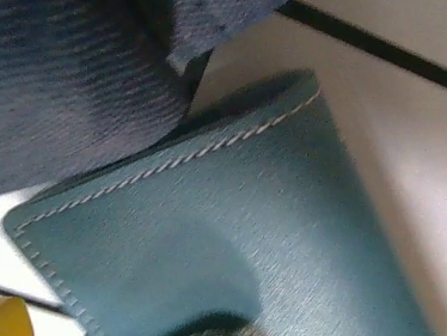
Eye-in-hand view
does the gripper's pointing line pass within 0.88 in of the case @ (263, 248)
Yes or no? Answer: Yes
